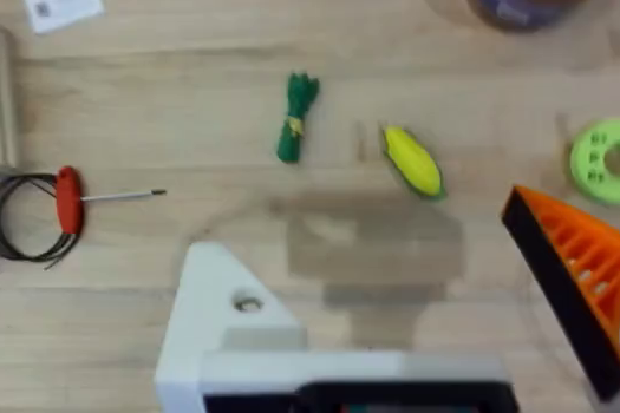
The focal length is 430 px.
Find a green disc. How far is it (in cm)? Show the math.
Position in the image: (618, 141)
Opposite edges: (617, 119), (617, 203)
Size in pixels = 203 − 119 = 84 px
Actual size ≈ 9.0 cm
Distance = focal length × actual size / size in pixels = 430 × 9.0 / 84 = 46.1 cm
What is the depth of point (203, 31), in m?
0.549
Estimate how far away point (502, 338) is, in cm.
46.7
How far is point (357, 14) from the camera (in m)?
0.535
